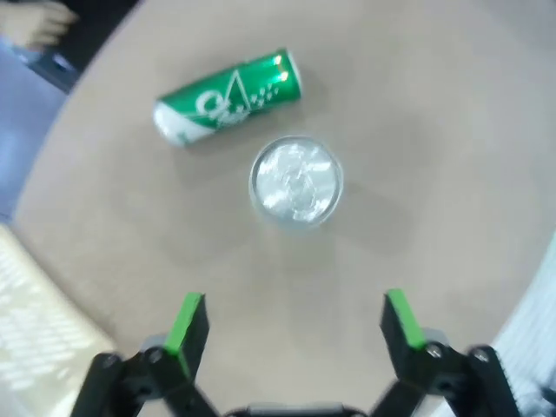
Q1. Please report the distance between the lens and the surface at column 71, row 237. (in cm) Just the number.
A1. 31.9

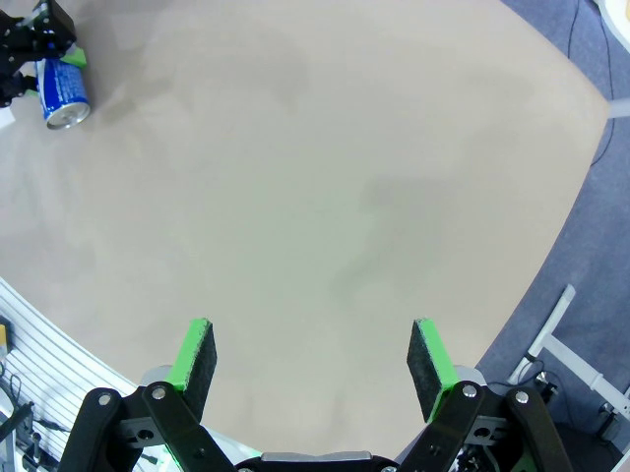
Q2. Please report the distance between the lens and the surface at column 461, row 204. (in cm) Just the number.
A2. 34.5

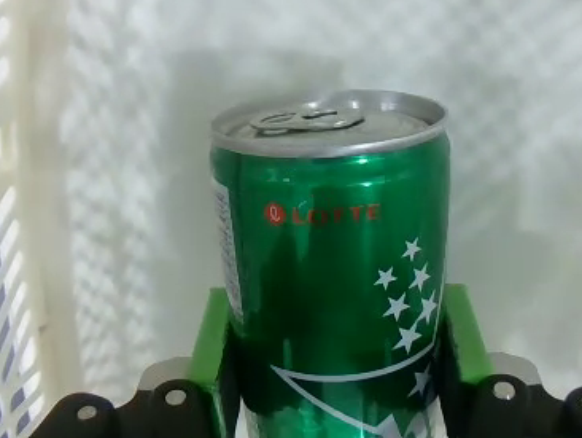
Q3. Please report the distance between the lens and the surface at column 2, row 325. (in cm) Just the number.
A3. 16.1

